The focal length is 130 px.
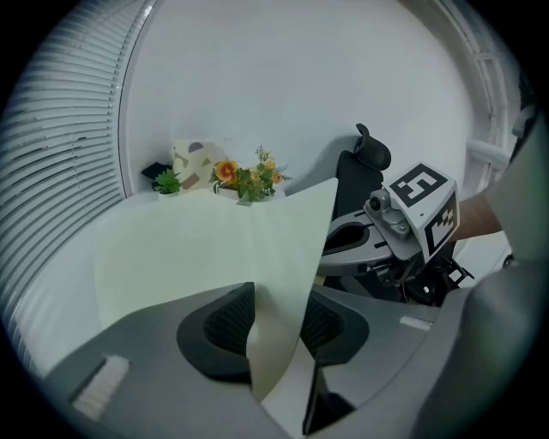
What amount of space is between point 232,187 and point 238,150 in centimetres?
31.9

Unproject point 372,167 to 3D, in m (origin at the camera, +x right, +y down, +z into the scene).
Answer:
(0.469, -0.245, 0.512)

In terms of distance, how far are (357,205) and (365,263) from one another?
16.30 inches

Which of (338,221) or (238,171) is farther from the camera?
(238,171)

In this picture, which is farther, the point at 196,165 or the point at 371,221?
the point at 196,165

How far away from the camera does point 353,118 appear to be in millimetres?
486

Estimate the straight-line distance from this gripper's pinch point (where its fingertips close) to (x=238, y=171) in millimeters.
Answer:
289

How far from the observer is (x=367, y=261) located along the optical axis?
0.380ft

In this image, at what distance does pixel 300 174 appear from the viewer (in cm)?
62.6

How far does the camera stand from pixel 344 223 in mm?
170

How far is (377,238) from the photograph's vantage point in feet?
0.417

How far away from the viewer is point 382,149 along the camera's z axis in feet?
1.626

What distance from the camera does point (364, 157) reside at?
457mm

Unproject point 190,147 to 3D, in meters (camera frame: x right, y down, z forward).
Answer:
(-0.298, -0.250, 0.377)

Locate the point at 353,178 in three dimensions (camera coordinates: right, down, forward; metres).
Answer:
(0.305, -0.154, 0.445)

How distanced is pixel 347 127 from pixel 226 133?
0.581 meters

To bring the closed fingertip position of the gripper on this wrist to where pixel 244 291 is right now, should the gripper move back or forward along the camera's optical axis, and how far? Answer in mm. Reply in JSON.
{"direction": "back", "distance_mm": 21}

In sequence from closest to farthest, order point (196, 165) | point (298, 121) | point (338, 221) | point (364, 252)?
point (364, 252)
point (338, 221)
point (196, 165)
point (298, 121)

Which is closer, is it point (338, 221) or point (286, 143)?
point (338, 221)

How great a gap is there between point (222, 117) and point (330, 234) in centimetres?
63.0

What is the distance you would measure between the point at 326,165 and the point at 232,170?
1.631 feet

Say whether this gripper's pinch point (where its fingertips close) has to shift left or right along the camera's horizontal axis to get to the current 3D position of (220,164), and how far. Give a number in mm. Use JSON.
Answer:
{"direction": "left", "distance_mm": 148}

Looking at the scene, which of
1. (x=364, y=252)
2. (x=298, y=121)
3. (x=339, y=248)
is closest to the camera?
(x=364, y=252)

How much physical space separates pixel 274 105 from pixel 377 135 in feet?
1.841

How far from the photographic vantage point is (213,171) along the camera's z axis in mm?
298

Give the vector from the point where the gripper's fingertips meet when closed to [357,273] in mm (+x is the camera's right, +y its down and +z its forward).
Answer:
(86, 10, 17)

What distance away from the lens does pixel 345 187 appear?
1.396 feet
